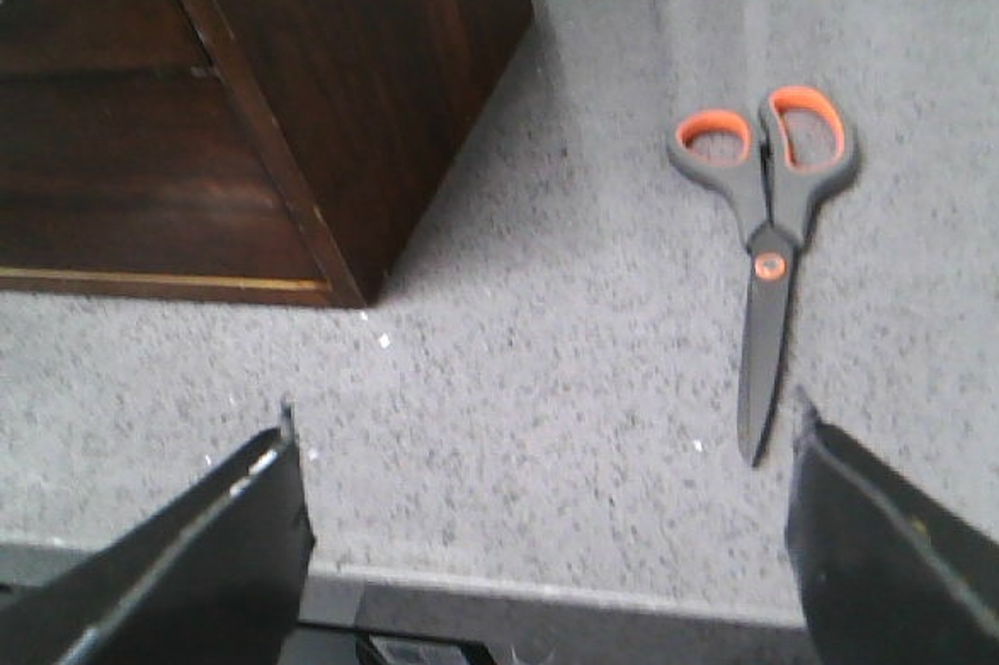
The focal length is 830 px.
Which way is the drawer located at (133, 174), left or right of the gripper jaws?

Left.

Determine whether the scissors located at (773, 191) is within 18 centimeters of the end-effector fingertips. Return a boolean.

False

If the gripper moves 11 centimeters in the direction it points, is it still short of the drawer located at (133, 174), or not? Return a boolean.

True

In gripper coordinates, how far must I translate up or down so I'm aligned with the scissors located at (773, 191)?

Down: 2.3 centimeters.

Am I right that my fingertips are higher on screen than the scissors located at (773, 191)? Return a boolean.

False.

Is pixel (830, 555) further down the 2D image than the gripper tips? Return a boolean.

True.

